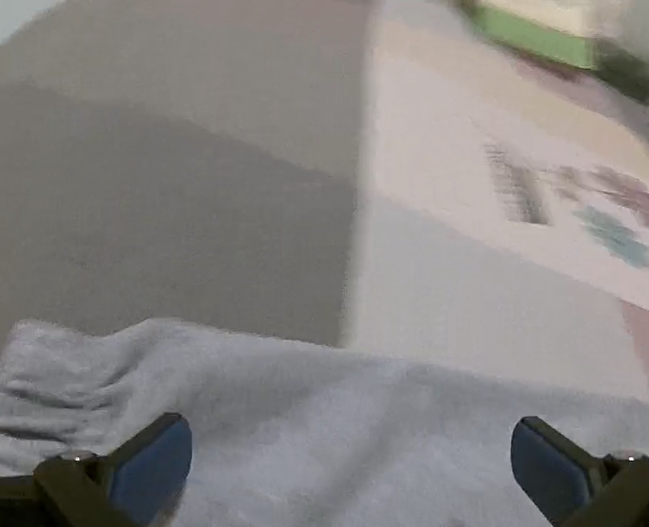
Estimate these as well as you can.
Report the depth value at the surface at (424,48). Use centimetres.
55.3 cm, roughly.

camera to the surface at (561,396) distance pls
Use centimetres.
Around 23.1 cm.

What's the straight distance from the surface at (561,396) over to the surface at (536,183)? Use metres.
Around 0.219 m, point to point.

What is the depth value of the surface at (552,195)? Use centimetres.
Its depth is about 40.5 cm.

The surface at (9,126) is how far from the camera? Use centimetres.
Estimated at 25.3 cm.

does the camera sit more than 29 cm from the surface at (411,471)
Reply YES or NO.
NO

